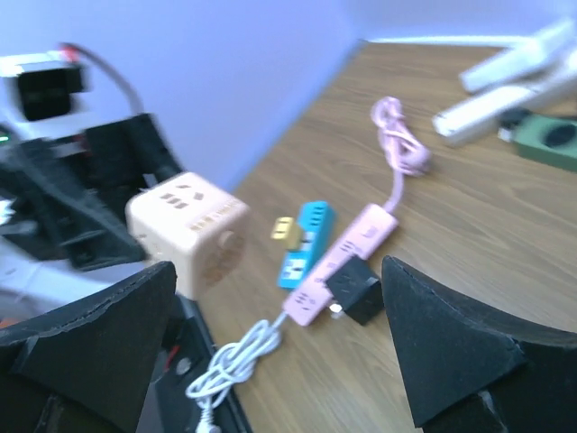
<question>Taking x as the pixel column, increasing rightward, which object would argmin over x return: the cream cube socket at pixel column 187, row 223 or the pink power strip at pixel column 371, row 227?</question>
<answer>the cream cube socket</answer>
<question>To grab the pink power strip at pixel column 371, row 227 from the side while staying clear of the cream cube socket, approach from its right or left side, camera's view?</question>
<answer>right</answer>
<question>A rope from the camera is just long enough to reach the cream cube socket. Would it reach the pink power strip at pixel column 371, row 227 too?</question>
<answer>no</answer>
